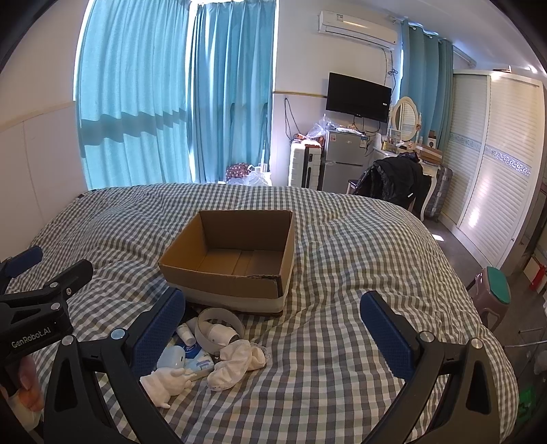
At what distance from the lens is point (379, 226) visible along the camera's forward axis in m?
0.52

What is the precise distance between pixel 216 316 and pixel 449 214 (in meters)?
2.77

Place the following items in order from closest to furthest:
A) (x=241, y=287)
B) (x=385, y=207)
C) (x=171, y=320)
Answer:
(x=171, y=320), (x=241, y=287), (x=385, y=207)

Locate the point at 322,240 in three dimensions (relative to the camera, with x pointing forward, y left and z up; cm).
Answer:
(53.2, -12.8, -2.8)

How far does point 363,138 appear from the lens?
1.74 metres

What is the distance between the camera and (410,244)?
1.485 feet

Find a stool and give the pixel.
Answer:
[492, 296]

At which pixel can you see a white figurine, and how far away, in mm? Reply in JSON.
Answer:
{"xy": [168, 381], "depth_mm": 190}

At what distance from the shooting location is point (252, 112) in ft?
6.79

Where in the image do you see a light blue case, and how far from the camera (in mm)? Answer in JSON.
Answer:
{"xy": [172, 357], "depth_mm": 233}

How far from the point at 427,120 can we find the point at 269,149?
195.9cm

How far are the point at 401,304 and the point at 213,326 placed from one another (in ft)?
1.12

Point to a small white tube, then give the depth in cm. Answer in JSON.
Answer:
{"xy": [184, 333], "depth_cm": 28.6}

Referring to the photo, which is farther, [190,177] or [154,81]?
[190,177]

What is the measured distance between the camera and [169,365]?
0.726 feet

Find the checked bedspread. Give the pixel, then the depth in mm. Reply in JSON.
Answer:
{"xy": [341, 273], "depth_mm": 424}

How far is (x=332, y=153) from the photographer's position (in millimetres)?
1807

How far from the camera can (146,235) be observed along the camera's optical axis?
49.2 cm

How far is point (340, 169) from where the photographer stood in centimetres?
188.3

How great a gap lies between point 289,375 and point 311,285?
0.22 m

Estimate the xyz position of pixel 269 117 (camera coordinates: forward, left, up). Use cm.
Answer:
(203.5, 3.2, 120.3)

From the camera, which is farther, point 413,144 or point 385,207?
point 413,144
